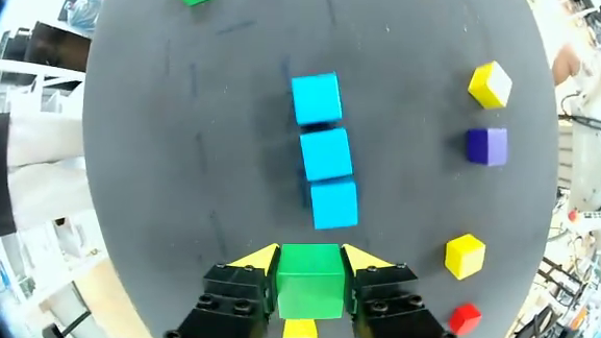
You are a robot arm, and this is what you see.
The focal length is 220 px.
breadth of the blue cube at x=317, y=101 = 2.9 cm
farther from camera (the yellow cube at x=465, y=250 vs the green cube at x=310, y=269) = the yellow cube
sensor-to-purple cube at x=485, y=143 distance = 13.9 cm
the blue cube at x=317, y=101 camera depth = 13.8 cm
